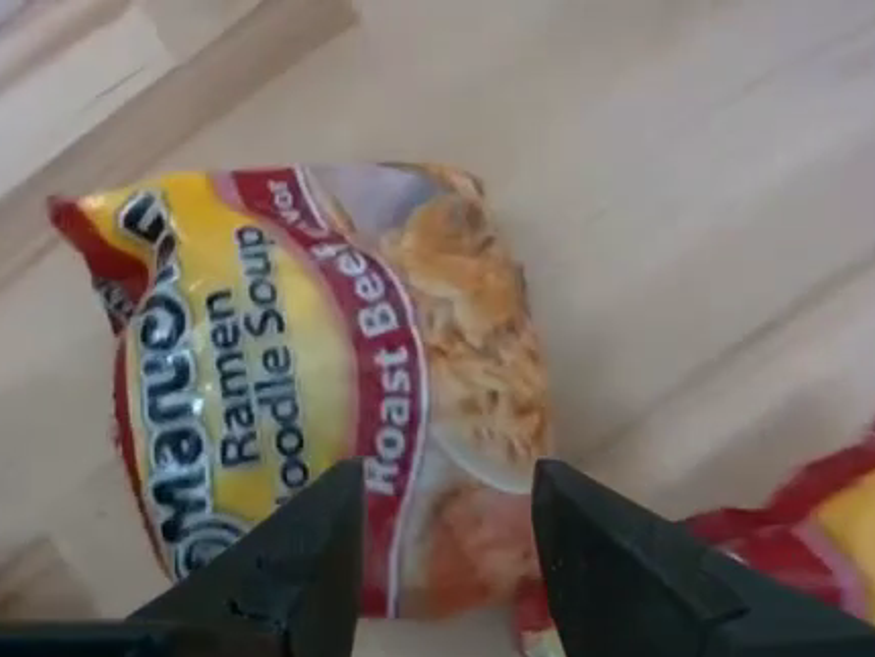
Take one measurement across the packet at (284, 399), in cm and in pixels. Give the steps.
Actual span ≈ 10.4 cm
Edges: (119, 438), (535, 341)
Apparent span = √((535 - 119)² + (438 - 341)²) = 427 px
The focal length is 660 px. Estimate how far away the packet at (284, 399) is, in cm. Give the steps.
Distance = focal length · actual span / apparent span = 660 · 10.4 / 427 = 16.1 cm
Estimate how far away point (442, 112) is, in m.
0.197
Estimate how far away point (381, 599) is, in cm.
15.3
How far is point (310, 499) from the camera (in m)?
0.088
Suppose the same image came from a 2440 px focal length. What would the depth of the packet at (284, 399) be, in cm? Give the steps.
Distance = focal length · actual span / apparent span = 2440 · 10.4 / 427 = 59.4 cm
